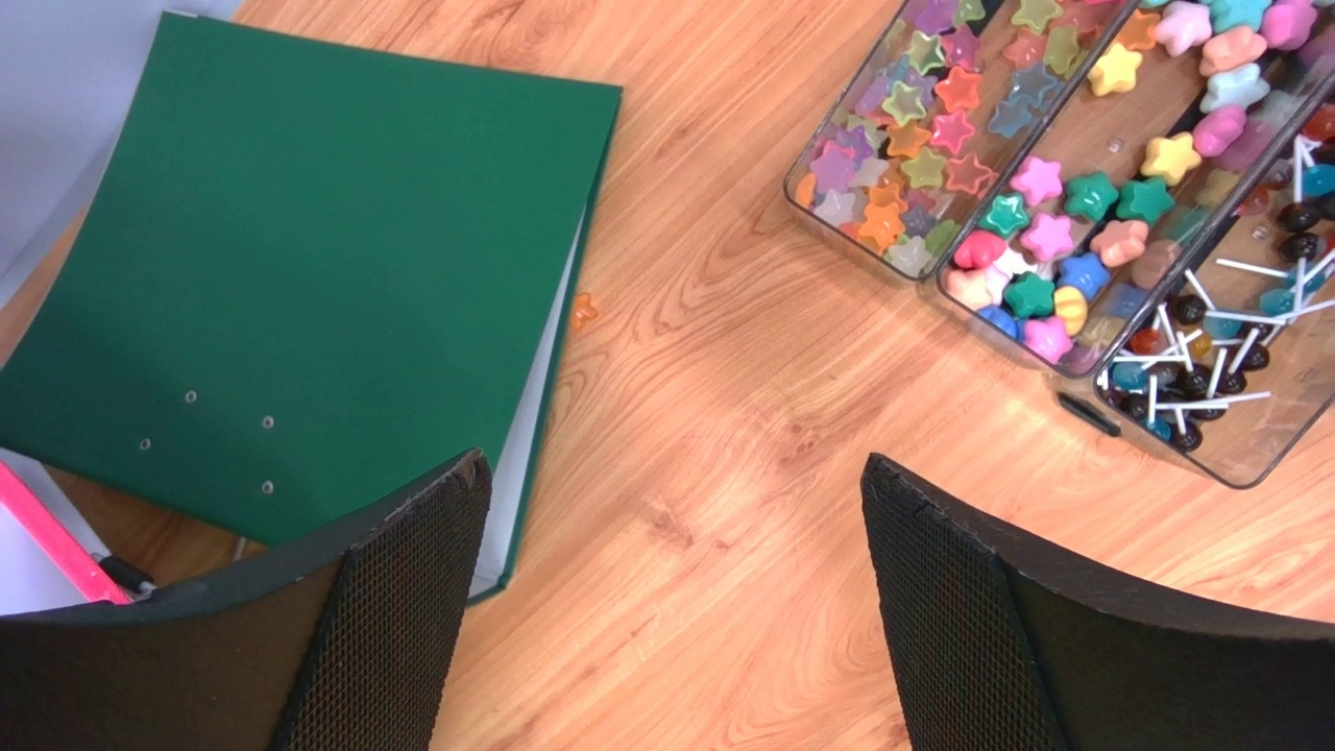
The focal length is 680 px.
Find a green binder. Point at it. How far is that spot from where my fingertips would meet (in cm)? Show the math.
Where the fingertips would meet: at (673, 468), depth ~ 14.9 cm
Green binder: at (298, 266), depth ~ 37.4 cm
Ahead = object depth - fingertip depth = 37.4 - 14.9 = 22.5 cm
Right of the fingertips ~ -21.0 cm
Down from the fingertips ~ -8.3 cm
Straight-line distance = sqrt(ahead**2 + right**2 + down**2) = sqrt(22.5**2 + (-21.0)**2 + (-8.3)**2) = 31.9 cm
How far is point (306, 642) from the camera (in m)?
0.076
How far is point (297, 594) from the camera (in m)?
0.076
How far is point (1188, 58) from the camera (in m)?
0.321
